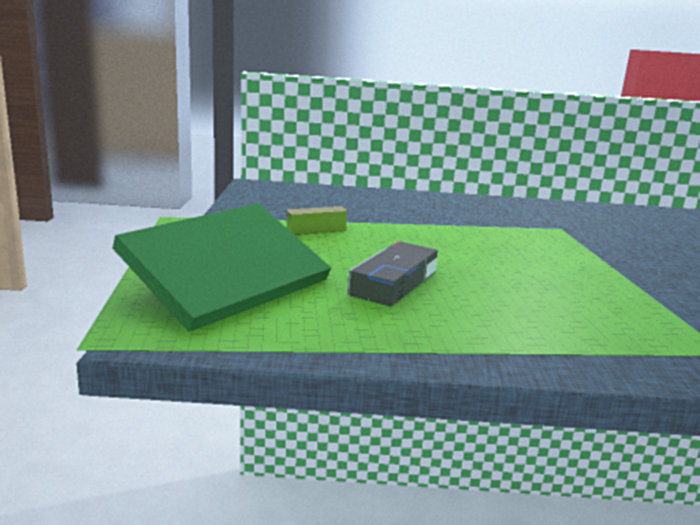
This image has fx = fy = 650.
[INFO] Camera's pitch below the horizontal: 20°
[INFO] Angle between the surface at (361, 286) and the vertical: 0°
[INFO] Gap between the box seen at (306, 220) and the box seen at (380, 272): 0.11 m
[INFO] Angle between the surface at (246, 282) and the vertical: 67°
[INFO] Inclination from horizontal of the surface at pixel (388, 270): 0°
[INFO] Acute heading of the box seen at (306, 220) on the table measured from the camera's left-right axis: 25°
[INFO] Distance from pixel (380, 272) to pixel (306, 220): 0.19 m
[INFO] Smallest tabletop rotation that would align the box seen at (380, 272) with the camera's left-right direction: 62°
